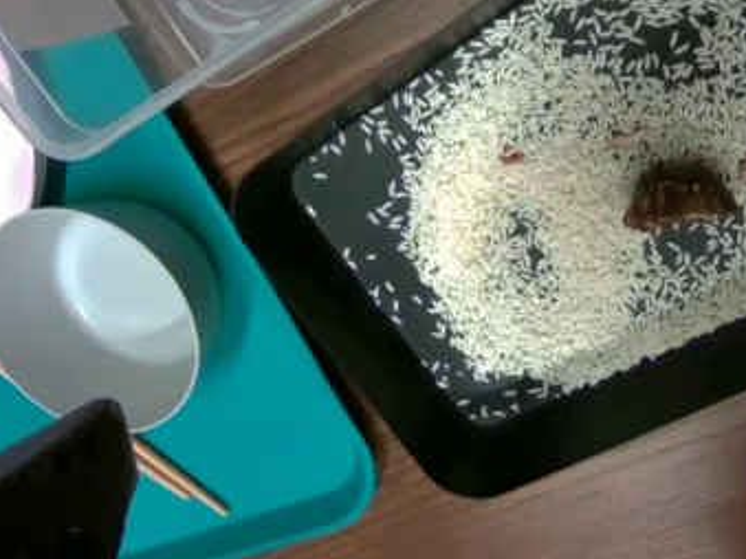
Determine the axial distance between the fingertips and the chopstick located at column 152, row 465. 9.2 in
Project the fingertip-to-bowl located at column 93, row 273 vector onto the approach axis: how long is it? 9.9 in
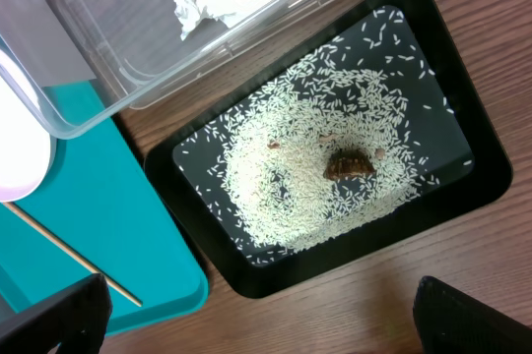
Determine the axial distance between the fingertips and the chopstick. 10.4 in
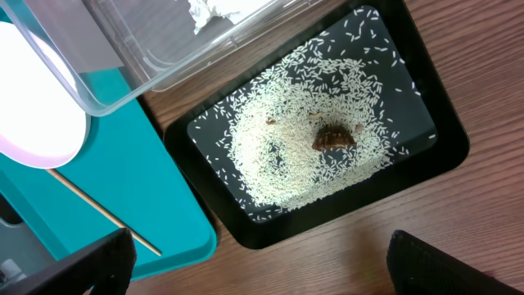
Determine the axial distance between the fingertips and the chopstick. 10.4 in
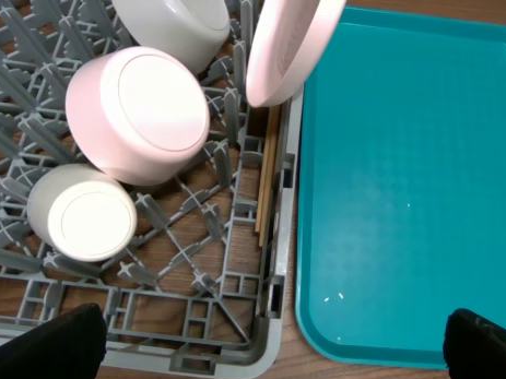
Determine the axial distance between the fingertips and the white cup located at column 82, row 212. 5.4 in
